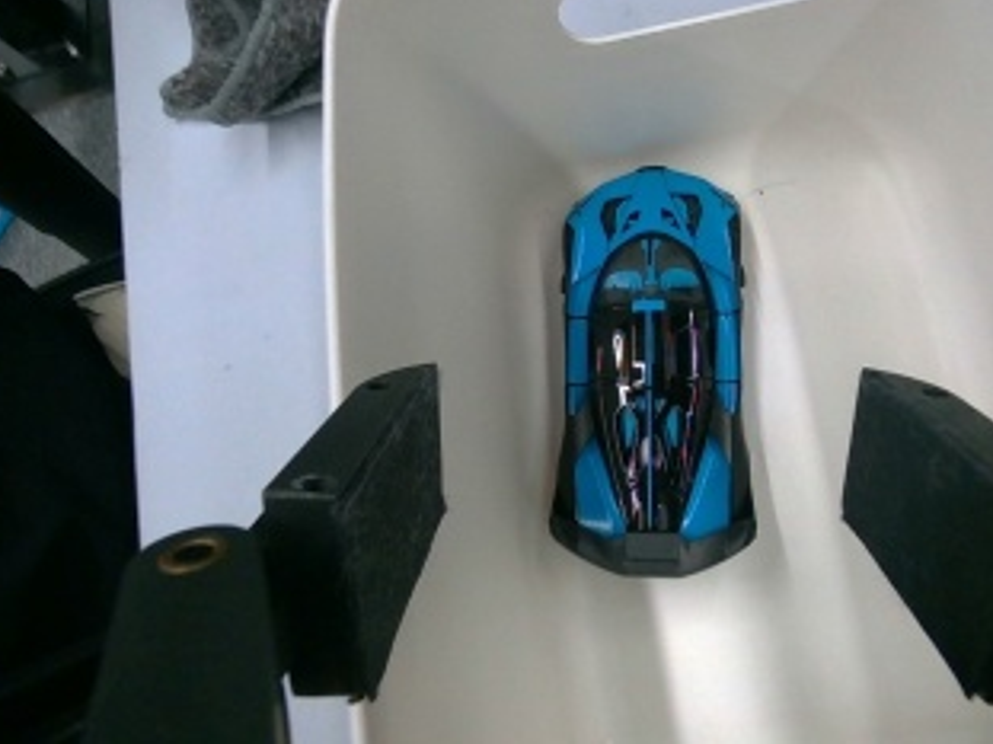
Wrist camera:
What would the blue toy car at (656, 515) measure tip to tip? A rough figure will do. That's around 150 millimeters.
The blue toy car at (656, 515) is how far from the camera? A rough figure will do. It's 230 millimeters away.
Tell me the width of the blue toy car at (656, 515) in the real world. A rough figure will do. About 61 millimeters.
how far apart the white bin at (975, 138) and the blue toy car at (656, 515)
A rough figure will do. They're about 173 millimeters apart.
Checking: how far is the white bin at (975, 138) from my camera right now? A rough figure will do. Close to 243 millimeters.
